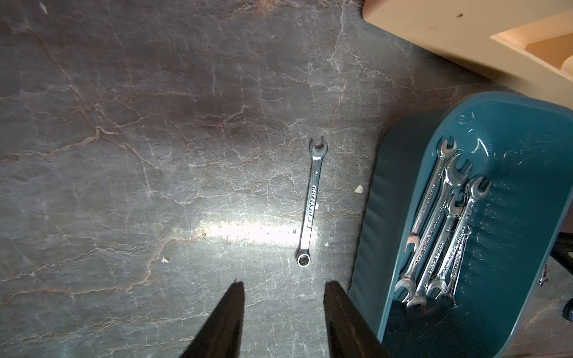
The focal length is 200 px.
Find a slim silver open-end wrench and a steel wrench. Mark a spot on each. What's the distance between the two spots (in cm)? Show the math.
Slim silver open-end wrench: pixel (319, 149), depth ~ 18.3 cm
Steel wrench: pixel (418, 300), depth ~ 24.8 cm
Gap across the image ~ 21.3 cm
Depth gap = 24.8 - 18.3 = 6.5 cm
Total distance = sqrt(gap across the image**2 + depth gap**2) = sqrt(21.3**2 + 6.5**2) = 22.3 cm
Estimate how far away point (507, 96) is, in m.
0.137
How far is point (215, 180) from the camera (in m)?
0.173
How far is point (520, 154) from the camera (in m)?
0.202
